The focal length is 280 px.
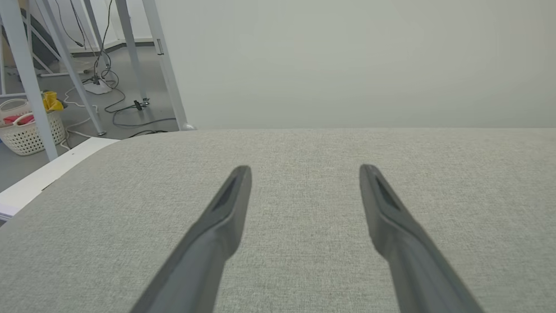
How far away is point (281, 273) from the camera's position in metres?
0.21

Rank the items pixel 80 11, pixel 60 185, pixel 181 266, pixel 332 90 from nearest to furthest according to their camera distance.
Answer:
pixel 181 266 → pixel 60 185 → pixel 332 90 → pixel 80 11

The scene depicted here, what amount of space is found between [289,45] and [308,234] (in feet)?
1.50

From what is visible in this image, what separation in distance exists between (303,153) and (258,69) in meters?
0.34

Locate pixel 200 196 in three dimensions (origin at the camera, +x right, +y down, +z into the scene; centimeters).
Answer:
(-8.4, 4.3, 30.1)

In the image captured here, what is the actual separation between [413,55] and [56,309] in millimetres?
654

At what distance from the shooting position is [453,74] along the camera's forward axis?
0.55m

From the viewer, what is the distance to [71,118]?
1.50m

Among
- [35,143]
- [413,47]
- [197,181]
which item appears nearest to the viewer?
[197,181]

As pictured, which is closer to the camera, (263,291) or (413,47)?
(263,291)

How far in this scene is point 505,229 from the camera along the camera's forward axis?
22.4 centimetres

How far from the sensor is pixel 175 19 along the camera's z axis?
59.4 cm

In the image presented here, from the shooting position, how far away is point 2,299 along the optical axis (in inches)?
8.79

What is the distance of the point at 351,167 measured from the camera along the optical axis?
1.037ft

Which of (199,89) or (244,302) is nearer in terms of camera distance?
(244,302)

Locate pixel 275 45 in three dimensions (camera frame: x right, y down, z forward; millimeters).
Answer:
(-4, -242, 586)

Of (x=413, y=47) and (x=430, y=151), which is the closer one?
(x=430, y=151)

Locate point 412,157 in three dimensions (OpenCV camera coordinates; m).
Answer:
(0.167, 0.001, 0.327)

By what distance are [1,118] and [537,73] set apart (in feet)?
6.30

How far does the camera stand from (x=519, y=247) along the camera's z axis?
8.21 inches

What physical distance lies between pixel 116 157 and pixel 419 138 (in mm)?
437

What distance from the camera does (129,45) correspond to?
144.3cm

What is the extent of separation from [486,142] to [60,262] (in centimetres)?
50.4
